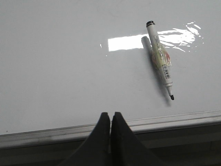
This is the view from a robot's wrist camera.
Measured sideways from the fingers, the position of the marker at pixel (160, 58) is 3 in to the right.
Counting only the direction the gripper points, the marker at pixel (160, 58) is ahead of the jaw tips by 7 in.
